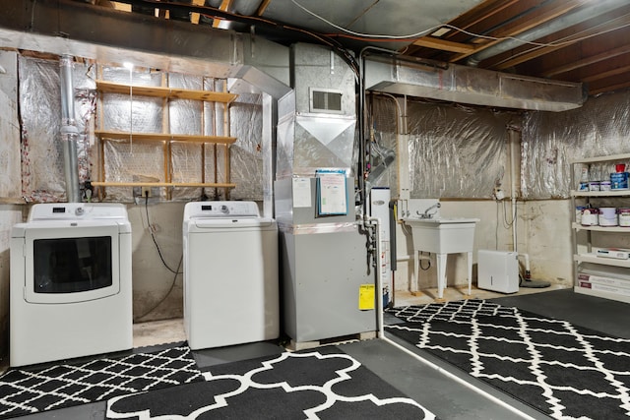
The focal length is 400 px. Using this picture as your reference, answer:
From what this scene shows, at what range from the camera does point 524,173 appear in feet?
17.8

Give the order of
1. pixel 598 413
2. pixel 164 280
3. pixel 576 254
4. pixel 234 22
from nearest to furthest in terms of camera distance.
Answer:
pixel 598 413
pixel 234 22
pixel 164 280
pixel 576 254

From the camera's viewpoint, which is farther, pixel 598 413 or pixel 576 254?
pixel 576 254

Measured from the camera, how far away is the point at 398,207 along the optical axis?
4.77 meters

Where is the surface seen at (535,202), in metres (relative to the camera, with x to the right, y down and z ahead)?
(2.95, -0.11, 5.39)

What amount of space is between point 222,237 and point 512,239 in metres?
4.19

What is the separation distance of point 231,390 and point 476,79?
343 cm

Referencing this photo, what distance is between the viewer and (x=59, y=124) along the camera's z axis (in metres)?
3.40

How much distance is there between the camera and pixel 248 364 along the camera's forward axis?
272 cm

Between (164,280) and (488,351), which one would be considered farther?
(164,280)

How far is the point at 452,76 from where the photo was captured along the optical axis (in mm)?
3727

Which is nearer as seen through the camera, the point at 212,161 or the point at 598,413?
the point at 598,413

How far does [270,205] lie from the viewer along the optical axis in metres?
3.55

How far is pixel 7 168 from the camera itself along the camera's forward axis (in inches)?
117

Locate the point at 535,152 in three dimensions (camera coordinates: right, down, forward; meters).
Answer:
(2.92, -0.76, 5.34)

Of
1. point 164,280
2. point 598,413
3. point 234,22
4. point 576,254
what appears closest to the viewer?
point 598,413

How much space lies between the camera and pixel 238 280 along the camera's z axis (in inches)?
121

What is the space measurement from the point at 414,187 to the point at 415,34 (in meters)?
2.15

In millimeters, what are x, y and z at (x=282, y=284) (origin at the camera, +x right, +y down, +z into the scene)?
(-270, 612, 3295)

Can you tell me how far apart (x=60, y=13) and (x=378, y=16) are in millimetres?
2009

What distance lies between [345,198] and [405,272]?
204cm

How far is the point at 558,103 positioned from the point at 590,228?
1.44 meters

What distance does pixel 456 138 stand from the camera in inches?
202
